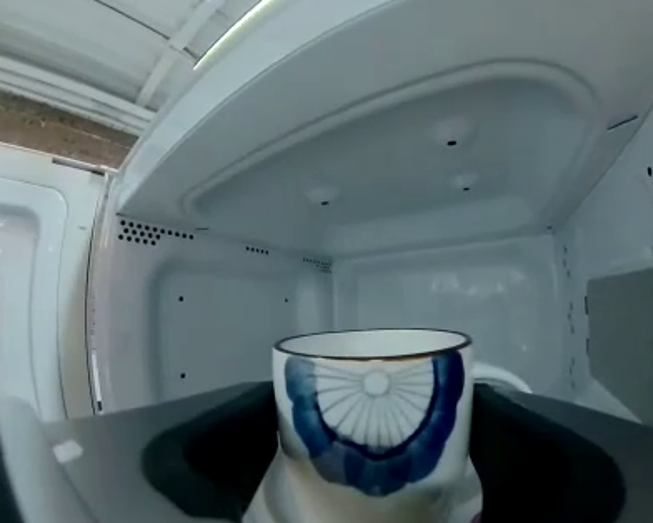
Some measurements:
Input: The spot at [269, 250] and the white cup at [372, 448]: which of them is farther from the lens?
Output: spot at [269, 250]
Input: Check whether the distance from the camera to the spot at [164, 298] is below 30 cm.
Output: yes
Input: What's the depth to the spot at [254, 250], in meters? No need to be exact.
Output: 0.27
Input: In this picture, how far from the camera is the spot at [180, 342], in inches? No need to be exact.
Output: 8
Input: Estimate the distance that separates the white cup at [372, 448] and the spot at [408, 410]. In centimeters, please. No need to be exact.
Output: 2
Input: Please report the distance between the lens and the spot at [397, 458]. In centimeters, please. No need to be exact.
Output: 8
